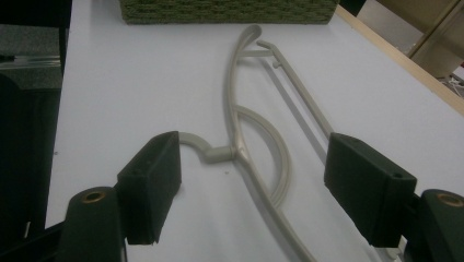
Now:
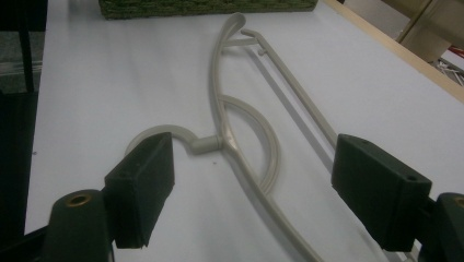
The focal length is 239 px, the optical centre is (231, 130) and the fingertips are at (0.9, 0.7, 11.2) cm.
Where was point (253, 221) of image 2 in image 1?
[262, 232]
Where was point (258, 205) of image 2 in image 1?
[268, 217]
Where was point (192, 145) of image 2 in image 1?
[205, 154]
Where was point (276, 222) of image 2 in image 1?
[284, 235]
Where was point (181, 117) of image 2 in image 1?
[195, 125]
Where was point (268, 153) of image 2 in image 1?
[279, 166]
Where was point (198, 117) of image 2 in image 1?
[212, 126]
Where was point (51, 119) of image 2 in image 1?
[72, 120]
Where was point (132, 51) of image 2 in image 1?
[150, 57]
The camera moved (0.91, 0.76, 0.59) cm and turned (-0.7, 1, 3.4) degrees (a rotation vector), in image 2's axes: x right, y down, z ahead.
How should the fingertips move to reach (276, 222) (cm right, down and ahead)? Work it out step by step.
Same point in image 1: (284, 235)
Lens distortion: small
Without the rotation = (284, 235) rotated by (0.7, -1, -3.4) degrees = (285, 228)
Shift in x = 285 − 276 = 9 px, too small to triangulate
Estimated depth ≈ 18.4 cm
Right of the camera = (x − centre x) × depth ÷ focal length = (276 − 231) × 18.4 ÷ 239 = 3.5 cm
Down from the camera = (y − centre y) × depth ÷ focal length = (222 − 130) × 18.4 ÷ 239 = 7.1 cm
Offset = (right, down, depth) − fingertips = (3.5, 7.1, 18.4) − (0.9, 0.7, 11.2) = (2.6, 6.4, 7.2) cm
Would closing now pinch that exact spot? no
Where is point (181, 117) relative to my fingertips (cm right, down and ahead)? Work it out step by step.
Same point in image 1: (195, 125)
Lens distortion: small
Without the rotation = (195, 125) rotated by (0.7, -1, -3.4) degrees = (190, 124)
Shift in x = 190 − 181 = 9 px, too small to triangulate
Estimated depth ≈ 24.1 cm
Right of the camera = (x − centre x) × depth ÷ focal length = (181 − 231) × 24.1 ÷ 239 = -5.0 cm
Down from the camera = (y − centre y) × depth ÷ focal length = (117 − 130) × 24.1 ÷ 239 = -1.3 cm
Offset = (right, down, depth) − fingertips = (-5.0, -1.3, 24.1) − (0.9, 0.7, 11.2) = (-5.9, -2.0, 12.9) cm
Would closing now pinch that exact spot? no
